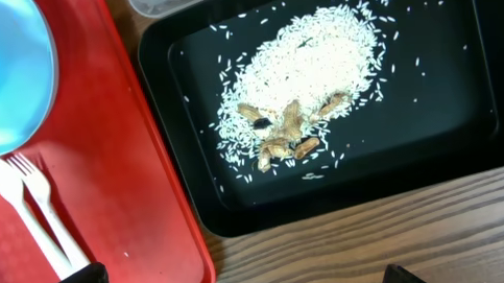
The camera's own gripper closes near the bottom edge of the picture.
<question>Would you say the black tray @ (454, 125) is left or right of the gripper? Use a full sentence.</question>
<answer>Relative to my fingers, the black tray @ (454, 125) is on my right.</answer>
<question>I need to know whether the pale utensil @ (7, 182) is less than 67 centimetres from the hand's fingertips. Write 1 for yes and 0 for no.</question>
<answer>1</answer>
<question>Is the black tray @ (454, 125) beyond where the jaws end up after a 30 centimetres advance along their pointing direction? Write 1 for yes and 0 for no.</question>
<answer>0</answer>
